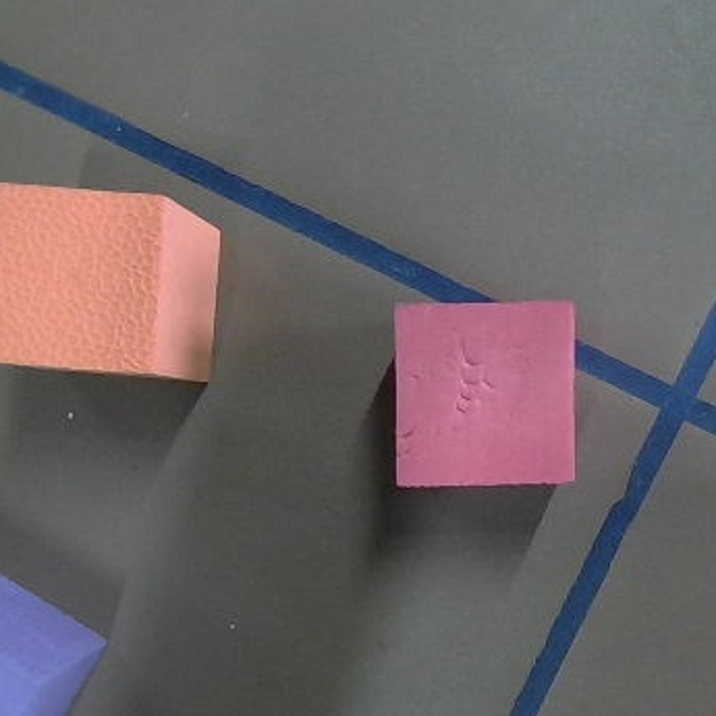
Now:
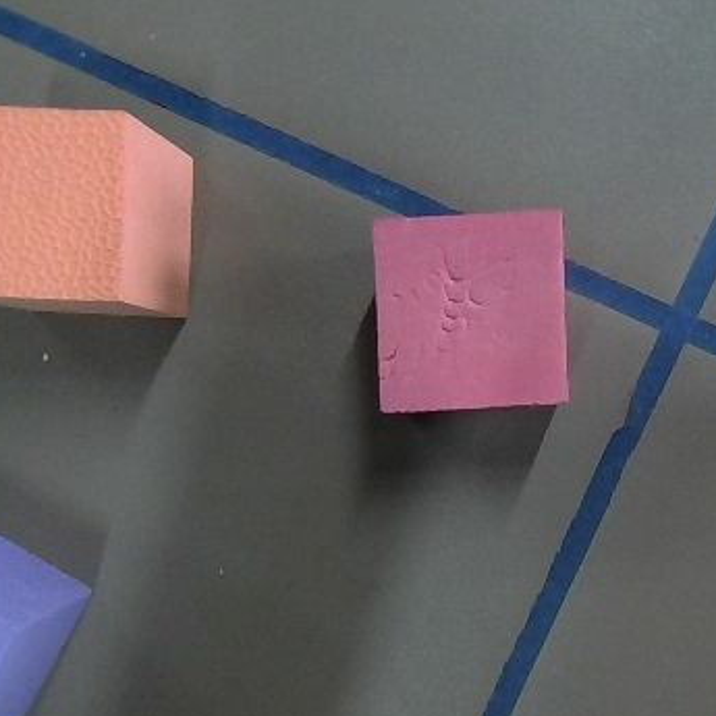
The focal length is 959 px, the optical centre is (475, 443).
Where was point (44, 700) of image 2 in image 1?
out of view
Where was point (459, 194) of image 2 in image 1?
[474, 274]
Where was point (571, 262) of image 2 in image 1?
[578, 343]
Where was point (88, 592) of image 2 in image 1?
[103, 643]
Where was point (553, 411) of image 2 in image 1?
[557, 485]
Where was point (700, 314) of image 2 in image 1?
[698, 394]
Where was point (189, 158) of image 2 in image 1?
[216, 231]
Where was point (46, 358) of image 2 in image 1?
[70, 416]
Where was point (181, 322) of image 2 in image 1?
[203, 386]
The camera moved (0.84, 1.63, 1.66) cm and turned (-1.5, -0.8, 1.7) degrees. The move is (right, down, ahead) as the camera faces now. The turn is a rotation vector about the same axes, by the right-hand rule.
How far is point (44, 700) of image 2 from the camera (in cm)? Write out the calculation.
Same point in image 1: out of view, so can't triangulate
Depth ≈ 37.4 cm
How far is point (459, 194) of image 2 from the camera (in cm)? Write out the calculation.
Same point in image 1: (474, 274)
Lens distortion: small
Without the rotation = (474, 274) rotated by (1.5, 0.8, -1.7) degrees = (482, 248)
Shift in y = 248 − 194 = 54 px
Pixels from centre = 248 − 443 = -195 px
Depth = (focal length × move down − pixels from centre × move ahead) ÷ shift = (959 × 1.63 − (-195) × 1.66) ÷ 54 = (1563.17 − (-323.7)) ÷ 54 = 1886.87 ÷ 54 = 34.9 cm
